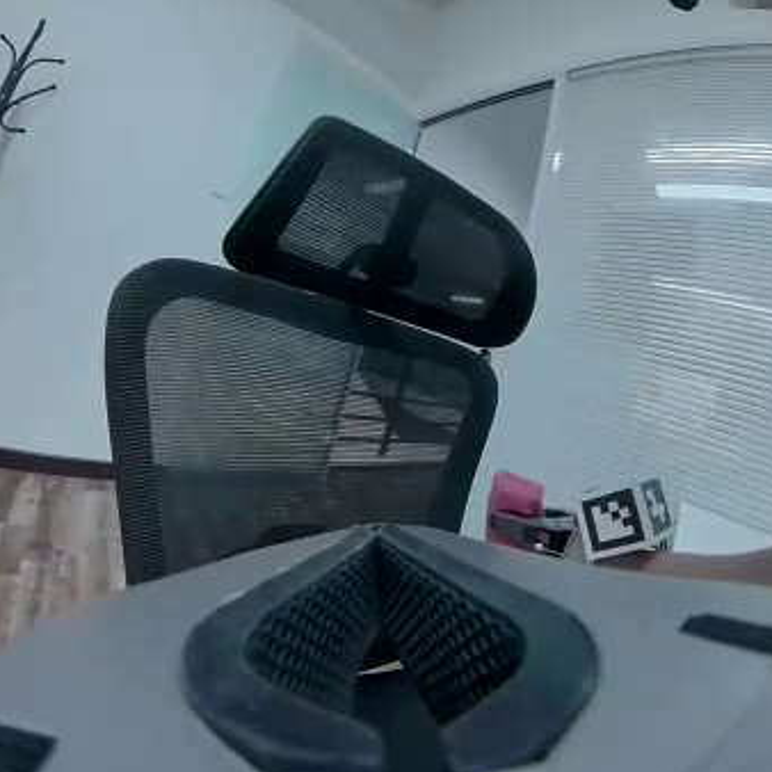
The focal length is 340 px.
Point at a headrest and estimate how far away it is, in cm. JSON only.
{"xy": [359, 224], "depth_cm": 33.9}
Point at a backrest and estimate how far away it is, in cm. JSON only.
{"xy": [275, 412], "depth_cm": 37.3}
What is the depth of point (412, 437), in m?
0.465
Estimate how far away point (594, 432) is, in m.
0.929
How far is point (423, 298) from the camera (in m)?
0.404
